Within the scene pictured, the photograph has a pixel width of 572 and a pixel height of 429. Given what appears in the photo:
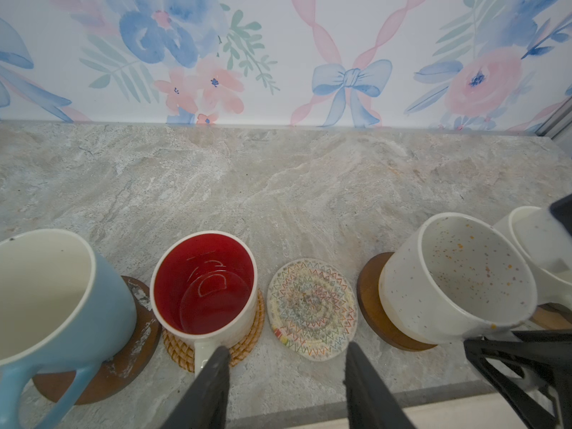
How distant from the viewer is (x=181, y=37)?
1.186 feet

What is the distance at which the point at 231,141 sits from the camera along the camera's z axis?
42.0 cm

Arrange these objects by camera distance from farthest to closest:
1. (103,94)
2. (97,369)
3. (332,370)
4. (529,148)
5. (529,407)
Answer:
(529,148) > (103,94) > (332,370) > (97,369) > (529,407)

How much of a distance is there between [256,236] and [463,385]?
273 millimetres

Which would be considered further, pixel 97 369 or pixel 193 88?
pixel 193 88

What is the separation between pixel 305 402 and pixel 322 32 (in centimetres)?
46.1

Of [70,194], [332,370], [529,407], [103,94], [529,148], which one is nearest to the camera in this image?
[529,407]

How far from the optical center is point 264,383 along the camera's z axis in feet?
0.756

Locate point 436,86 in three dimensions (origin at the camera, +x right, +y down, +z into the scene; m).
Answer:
(0.288, -0.229, 0.470)

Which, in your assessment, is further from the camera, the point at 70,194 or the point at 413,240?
the point at 70,194

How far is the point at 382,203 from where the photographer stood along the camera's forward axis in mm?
378

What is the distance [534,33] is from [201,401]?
662 mm

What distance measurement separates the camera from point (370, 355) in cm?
25.5

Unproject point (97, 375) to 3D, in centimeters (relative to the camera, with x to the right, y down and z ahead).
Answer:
(-16.9, 13.5, 21.0)

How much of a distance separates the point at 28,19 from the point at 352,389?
1.751 ft

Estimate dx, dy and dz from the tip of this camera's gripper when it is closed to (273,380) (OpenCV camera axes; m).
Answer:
(-0.011, 0.100, 0.140)

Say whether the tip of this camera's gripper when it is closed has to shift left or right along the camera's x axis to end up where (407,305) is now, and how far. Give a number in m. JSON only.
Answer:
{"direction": "right", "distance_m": 0.110}

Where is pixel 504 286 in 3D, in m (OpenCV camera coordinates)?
(0.184, 0.057, 0.202)

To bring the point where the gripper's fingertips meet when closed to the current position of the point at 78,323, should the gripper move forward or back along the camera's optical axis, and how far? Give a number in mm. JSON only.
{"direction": "forward", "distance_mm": 55}

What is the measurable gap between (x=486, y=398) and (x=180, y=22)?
56.5 cm

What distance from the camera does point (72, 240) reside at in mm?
175

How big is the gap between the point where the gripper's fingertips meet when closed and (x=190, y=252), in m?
0.159

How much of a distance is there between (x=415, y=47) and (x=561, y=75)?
32.8 cm

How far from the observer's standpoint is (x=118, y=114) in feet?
1.418

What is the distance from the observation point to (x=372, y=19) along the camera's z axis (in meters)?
0.376

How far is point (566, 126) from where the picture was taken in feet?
1.791

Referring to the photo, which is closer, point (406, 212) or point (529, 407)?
point (529, 407)
